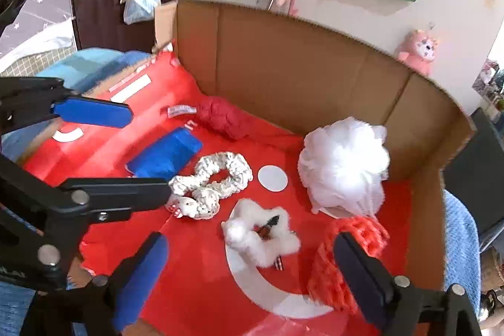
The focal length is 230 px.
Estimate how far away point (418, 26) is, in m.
0.639
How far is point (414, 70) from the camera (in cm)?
15.0
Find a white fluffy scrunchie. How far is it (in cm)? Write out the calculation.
Position in the image: (203, 205)
Edge pixels: (173, 211), (244, 159)
Apparent span = sqrt((244 - 173)^2 + (211 - 159)^2) = 88 px
Real span ≈ 7.4 cm
Distance from the camera = focal length * real span / apparent span = 230 * 7.4 / 88 = 19.3 cm
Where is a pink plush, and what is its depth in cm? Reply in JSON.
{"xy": [416, 53], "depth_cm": 67.9}
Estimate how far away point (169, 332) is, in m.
0.125
